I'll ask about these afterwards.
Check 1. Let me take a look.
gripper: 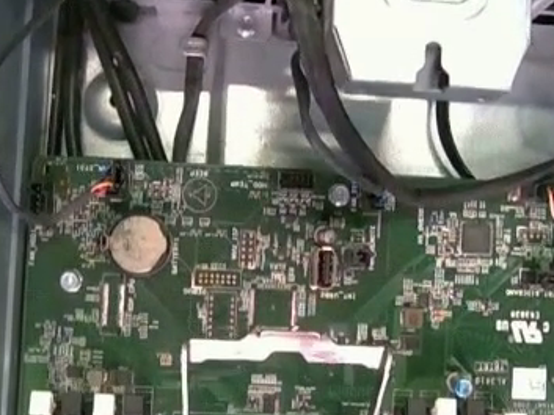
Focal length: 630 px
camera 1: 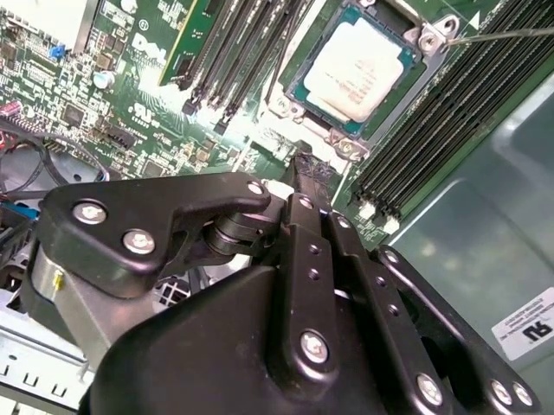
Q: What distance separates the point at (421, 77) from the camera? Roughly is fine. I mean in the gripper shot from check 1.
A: I'd estimate 15 centimeters.
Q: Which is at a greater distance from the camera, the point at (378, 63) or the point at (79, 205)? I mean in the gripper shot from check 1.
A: The point at (79, 205).
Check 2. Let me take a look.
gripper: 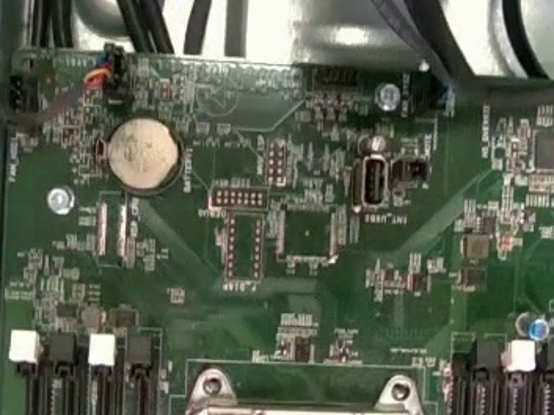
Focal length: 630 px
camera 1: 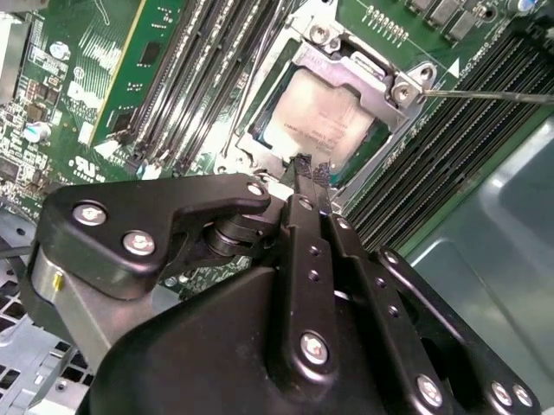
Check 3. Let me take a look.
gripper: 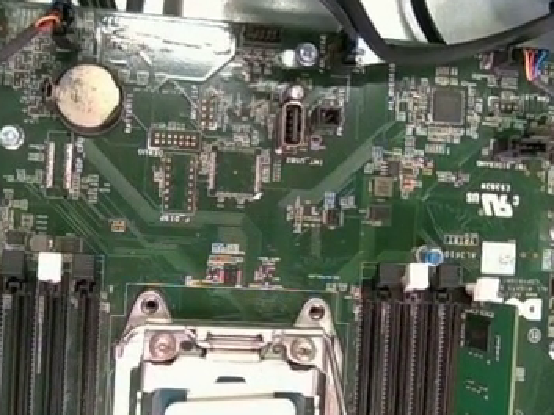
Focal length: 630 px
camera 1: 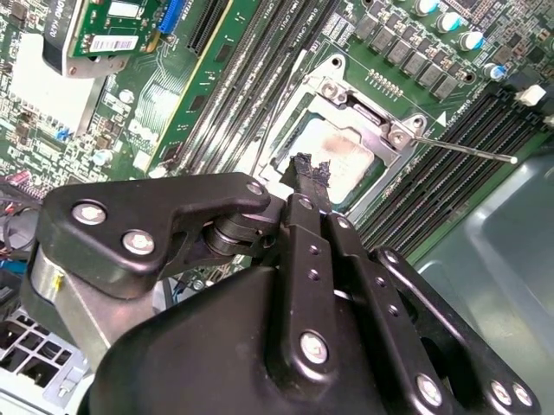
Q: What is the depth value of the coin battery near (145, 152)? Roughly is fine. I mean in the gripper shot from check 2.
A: About 18 centimeters.
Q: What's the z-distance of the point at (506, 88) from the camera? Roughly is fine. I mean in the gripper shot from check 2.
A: 18 centimeters.
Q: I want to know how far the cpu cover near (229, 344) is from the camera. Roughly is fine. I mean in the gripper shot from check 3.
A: Its depth is about 20 centimeters.
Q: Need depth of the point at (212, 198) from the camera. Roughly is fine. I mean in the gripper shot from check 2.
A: Somewhere near 18 centimeters.
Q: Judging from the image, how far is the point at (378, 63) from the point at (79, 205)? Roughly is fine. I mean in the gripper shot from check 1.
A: About 11 centimeters apart.
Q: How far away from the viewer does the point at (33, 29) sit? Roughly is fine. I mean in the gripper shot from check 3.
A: I'd say 18 centimeters.
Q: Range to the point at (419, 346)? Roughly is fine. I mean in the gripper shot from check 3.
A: I'd estimate 21 centimeters.
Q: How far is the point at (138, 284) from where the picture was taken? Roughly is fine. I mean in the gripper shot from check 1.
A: Somewhere near 22 centimeters.
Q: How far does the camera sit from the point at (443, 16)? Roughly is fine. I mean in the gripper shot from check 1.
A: Its depth is about 15 centimeters.
